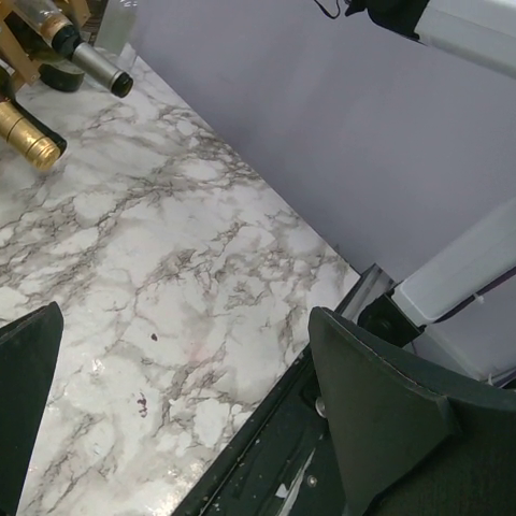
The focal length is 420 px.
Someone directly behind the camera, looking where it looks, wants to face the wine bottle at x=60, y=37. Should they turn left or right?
Left
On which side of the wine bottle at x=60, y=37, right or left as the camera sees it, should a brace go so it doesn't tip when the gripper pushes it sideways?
Left
